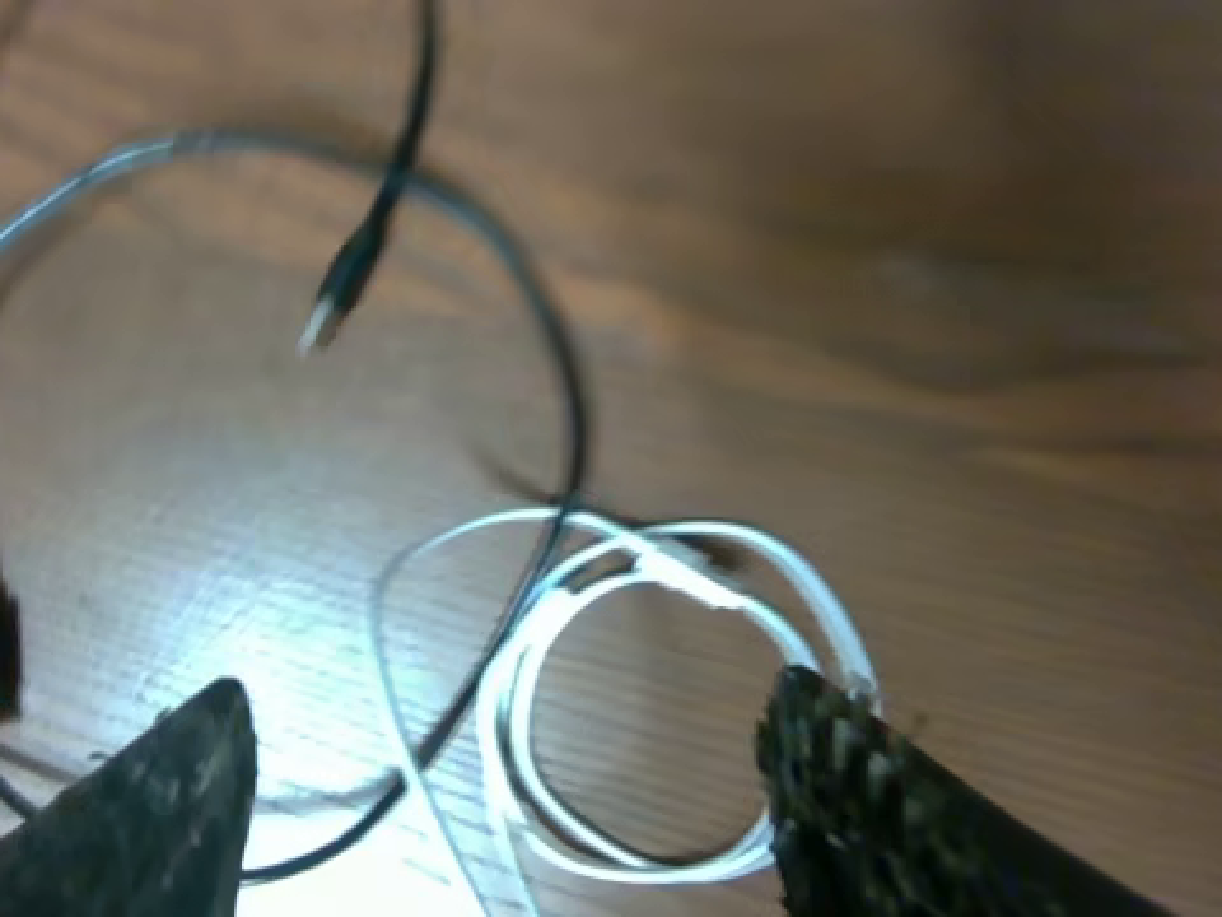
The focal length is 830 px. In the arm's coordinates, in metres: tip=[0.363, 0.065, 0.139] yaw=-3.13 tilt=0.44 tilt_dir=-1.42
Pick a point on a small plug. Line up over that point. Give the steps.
Small plug: at (355, 263)
Where the gripper would land: (527, 579)
Error right in the picture ≈ -0.051 m
Error up in the picture ≈ 0.092 m
Picture right, in the arm's axes = (cos(yaw), sin(yaw)) = (cos(-3.13), sin(-3.13)) = (-1.000, -0.012)
Picture up, in the arm's axes = (-sin(yaw), cos(yaw)) = (0.012, -1.000)
Move = error right * picture right + error up * picture up = -0.051 * (-1.000, -0.012) + 0.092 * (0.012, -1.000) = (0.052, -0.091) m
Target = tip + move = (0.363, 0.065) + (0.052, -0.091) = (0.415, -0.026) m
Distance to move = sqrt(0.052^2 + (-0.091)^2) = 0.105 m
Lined up before moving (within 0.02 m)? 0.105 >= 0.02, so no
